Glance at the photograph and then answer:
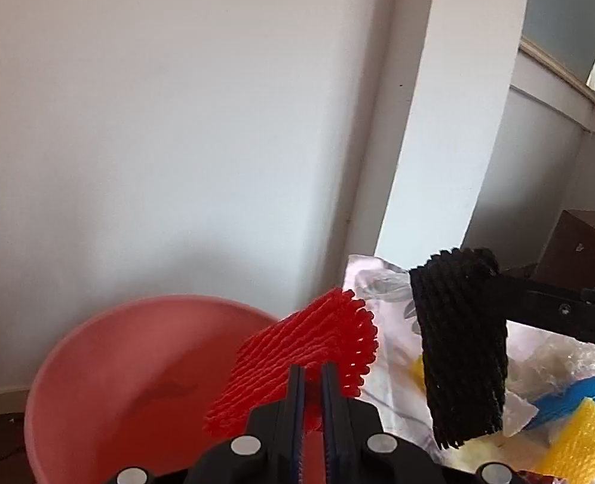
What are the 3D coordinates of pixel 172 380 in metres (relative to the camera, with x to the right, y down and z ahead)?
(-0.126, 0.134, 0.331)

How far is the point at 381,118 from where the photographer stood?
2.176 ft

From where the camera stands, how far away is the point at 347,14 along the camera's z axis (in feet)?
1.866

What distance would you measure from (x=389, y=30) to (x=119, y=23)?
18.61 inches

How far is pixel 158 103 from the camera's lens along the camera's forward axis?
0.527 metres

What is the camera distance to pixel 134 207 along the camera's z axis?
1.936 feet

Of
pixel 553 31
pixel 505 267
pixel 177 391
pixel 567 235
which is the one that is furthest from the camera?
pixel 505 267

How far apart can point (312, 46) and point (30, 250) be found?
60.3cm

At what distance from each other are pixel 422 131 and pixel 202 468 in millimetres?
659

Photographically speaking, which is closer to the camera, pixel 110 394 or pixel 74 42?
pixel 110 394

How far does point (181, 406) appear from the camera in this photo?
34.3 centimetres

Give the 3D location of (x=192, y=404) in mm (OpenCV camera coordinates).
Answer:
(-111, 167, 346)

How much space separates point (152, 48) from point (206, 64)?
0.092 m

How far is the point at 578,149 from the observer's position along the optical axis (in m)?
1.299

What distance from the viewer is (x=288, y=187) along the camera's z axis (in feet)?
2.302

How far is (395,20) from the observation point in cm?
58.6

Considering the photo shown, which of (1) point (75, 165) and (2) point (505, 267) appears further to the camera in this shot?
(2) point (505, 267)

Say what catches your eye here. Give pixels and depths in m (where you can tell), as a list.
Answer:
- black foam net (463, 349)
- floral cloth (401, 331): 0.359 m
- yellow foam net (591, 438)
- blue foam net (576, 397)
- pink basin (90, 403): 0.257 m
- red foam net (299, 361)
